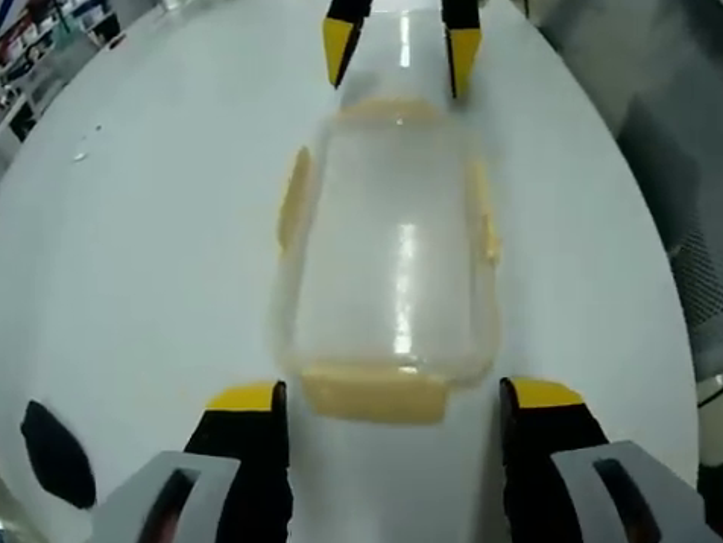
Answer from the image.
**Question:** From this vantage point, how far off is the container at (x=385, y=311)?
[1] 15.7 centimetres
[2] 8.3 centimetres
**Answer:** [1]

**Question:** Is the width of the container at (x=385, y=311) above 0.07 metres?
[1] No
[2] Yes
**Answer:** [2]

